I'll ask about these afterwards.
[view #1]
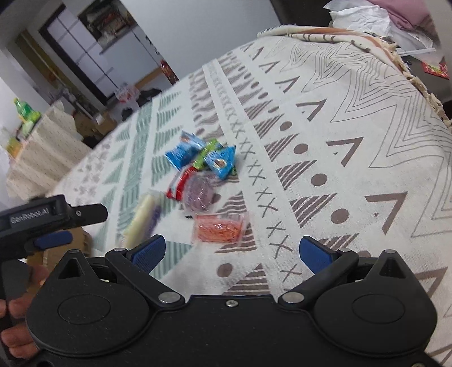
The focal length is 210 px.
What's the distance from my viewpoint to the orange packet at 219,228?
20.5 cm
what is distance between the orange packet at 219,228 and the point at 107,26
315.6 cm
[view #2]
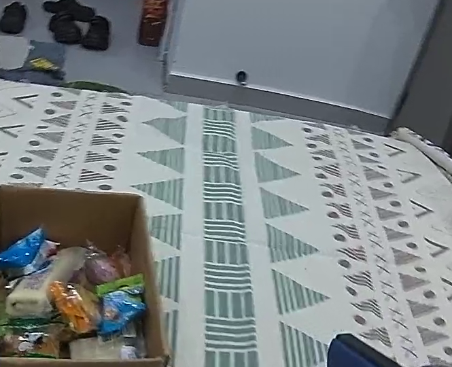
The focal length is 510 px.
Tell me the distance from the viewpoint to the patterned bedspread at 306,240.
65.9 cm
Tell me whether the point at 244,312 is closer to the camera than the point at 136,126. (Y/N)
Y
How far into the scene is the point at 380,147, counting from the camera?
90.0 cm
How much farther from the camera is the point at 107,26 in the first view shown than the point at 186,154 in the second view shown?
105.6 cm
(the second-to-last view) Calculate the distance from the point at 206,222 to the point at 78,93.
341.1 cm
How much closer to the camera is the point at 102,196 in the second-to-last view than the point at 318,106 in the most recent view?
152.2 cm
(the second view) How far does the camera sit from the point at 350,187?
77.7 cm
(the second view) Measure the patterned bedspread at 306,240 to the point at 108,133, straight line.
33.6 cm
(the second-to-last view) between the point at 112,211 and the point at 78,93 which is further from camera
The point at 78,93
